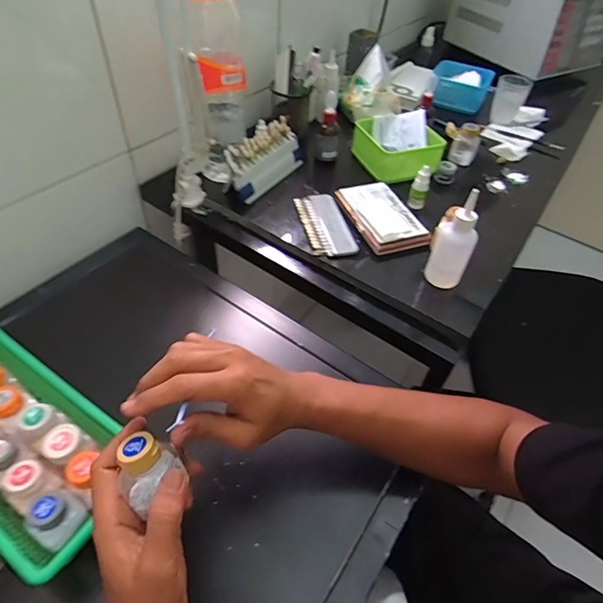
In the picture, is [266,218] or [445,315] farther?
[266,218]

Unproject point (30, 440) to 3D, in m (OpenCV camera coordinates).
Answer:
(-0.280, 0.142, 0.451)

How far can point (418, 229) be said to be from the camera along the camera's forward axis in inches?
25.64

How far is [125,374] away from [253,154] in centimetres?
39.4

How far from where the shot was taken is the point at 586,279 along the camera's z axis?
1.16 metres

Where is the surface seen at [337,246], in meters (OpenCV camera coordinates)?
(0.055, -0.084, 0.638)

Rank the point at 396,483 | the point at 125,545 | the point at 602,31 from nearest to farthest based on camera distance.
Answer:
the point at 125,545, the point at 396,483, the point at 602,31

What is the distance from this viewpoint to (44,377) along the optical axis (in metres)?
0.49

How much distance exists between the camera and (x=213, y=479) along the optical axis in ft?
1.56

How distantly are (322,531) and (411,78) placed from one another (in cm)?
111.2

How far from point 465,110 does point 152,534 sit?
3.425 ft

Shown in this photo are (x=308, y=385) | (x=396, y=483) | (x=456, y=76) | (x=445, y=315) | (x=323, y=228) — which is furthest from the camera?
(x=456, y=76)

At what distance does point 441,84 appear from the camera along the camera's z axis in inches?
37.64

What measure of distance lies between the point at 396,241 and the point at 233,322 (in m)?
0.27

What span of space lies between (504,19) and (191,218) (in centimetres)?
111.5

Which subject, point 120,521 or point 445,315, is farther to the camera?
point 445,315

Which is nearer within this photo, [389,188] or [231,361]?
[231,361]

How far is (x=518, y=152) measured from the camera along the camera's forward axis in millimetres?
859

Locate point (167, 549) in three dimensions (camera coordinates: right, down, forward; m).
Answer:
(-0.096, 0.176, 0.315)

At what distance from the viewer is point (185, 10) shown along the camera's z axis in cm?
61.3

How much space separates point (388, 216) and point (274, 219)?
0.18 metres

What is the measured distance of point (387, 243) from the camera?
629 mm

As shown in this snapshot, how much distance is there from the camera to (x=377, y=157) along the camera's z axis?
2.533 feet
